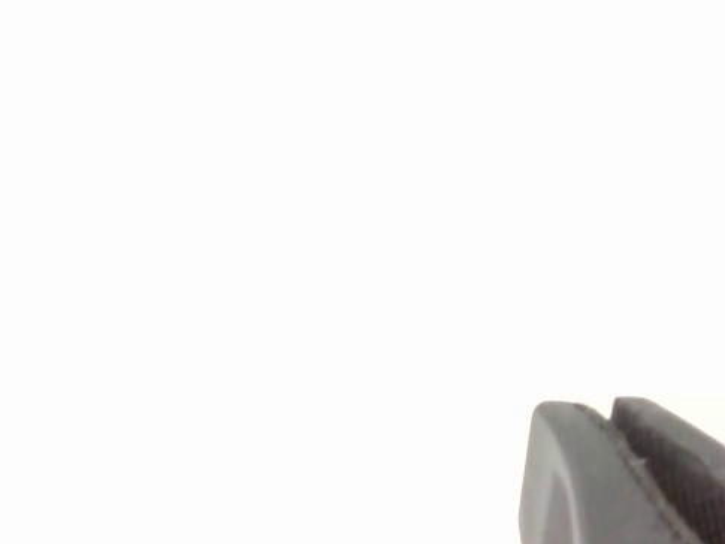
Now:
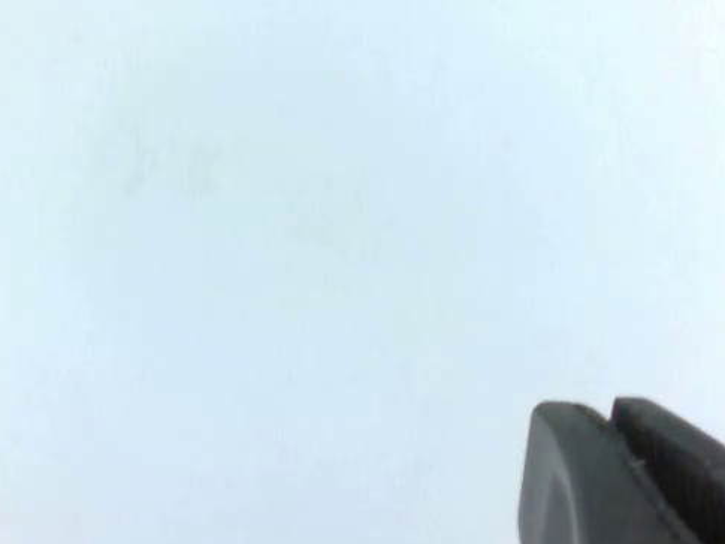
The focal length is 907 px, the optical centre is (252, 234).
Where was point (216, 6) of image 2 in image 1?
out of view
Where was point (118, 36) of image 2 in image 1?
out of view
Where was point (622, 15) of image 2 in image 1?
out of view
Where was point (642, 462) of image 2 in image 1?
on the gripper
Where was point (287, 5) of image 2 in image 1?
out of view
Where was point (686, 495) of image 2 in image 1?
on the gripper
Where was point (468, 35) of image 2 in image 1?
out of view
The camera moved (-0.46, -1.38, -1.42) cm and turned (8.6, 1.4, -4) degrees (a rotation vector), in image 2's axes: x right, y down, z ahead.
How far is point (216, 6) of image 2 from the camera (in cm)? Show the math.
Match in image 1: out of view, so can't triangulate
Depth by eye ≈ 31.2 cm
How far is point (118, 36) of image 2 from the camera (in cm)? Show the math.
Match in image 1: out of view, so can't triangulate
Depth by eye ≈ 31.2 cm
